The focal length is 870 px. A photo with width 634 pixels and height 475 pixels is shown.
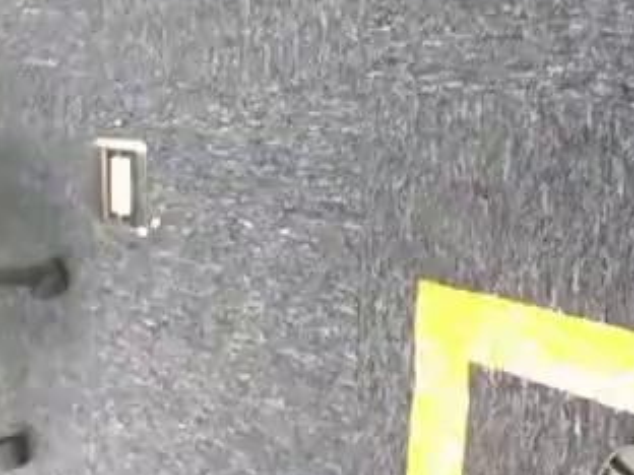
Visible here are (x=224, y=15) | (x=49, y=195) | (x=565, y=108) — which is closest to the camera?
(x=565, y=108)

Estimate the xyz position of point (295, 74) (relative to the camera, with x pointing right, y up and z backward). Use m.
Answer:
(-0.014, 0.112, -0.591)

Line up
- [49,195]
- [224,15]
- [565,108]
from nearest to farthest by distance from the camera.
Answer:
[565,108], [224,15], [49,195]

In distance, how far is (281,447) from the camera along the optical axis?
2.064ft

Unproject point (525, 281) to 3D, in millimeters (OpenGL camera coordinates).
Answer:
(121, -25, -503)

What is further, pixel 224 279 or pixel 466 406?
pixel 224 279

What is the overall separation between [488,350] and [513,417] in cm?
4.1

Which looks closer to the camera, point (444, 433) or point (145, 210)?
point (444, 433)

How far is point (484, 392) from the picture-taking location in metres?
0.524

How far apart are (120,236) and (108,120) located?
0.095 metres

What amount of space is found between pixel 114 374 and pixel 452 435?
322mm

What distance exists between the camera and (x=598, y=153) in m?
0.469

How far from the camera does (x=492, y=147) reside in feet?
1.665

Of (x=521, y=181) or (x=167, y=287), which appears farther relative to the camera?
(x=167, y=287)

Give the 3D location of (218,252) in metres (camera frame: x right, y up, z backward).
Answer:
(-0.073, -0.011, -0.653)

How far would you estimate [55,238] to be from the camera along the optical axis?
2.546 feet

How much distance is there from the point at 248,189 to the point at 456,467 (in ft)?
0.783

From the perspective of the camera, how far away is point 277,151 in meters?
0.609

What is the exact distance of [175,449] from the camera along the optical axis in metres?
0.700

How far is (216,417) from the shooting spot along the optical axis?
2.194ft

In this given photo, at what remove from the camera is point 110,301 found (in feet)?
2.411

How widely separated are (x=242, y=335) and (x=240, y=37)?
0.216 m

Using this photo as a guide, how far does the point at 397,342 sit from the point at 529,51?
0.200m
